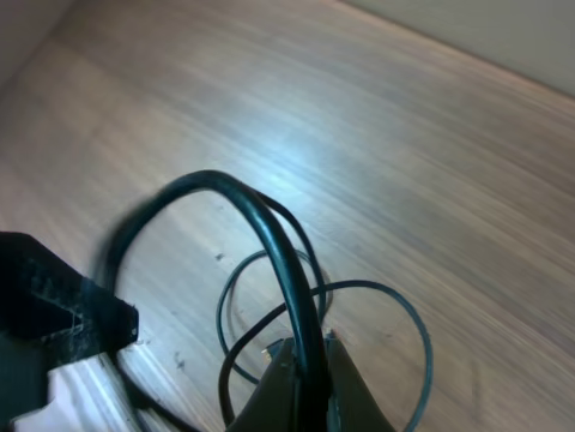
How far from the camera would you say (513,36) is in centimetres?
38.5

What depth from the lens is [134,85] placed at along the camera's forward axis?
62.4 centimetres

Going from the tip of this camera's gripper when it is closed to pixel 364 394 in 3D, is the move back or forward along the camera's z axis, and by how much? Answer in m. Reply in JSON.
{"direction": "back", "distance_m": 0.029}

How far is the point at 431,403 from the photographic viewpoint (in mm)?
362

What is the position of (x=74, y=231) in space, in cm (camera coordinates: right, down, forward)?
(-30.5, 2.2, 58.0)

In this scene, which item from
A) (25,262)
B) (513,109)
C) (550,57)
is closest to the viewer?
(25,262)

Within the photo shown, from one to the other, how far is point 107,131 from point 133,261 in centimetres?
22.1

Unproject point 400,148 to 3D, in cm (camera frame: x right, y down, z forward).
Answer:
(13.3, -7.9, 44.5)

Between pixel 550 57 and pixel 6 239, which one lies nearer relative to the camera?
pixel 6 239

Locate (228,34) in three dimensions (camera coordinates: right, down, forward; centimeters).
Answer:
(-8.8, -27.3, 58.8)

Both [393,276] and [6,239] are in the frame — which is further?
[393,276]

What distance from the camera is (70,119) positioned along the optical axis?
65.3cm

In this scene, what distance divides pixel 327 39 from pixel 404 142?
0.627ft

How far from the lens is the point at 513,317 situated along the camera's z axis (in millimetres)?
358

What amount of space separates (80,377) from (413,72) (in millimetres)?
564

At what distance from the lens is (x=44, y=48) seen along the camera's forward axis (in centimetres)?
73.2

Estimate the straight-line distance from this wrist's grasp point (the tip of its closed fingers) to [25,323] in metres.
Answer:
0.138

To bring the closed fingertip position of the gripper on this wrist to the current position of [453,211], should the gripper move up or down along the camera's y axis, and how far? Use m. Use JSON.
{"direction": "up", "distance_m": 0.039}

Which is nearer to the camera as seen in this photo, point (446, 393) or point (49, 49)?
point (446, 393)

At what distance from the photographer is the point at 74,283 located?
0.549 ft

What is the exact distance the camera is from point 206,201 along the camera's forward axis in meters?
0.516

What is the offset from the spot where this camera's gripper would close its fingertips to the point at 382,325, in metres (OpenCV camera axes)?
(0.093, 0.079, 0.303)

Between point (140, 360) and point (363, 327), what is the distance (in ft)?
0.905

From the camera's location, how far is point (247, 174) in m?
0.506

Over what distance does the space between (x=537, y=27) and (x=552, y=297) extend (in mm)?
261

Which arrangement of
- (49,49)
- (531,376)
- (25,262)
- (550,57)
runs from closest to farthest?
(25,262)
(531,376)
(550,57)
(49,49)

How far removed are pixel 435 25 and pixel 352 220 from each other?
255 millimetres
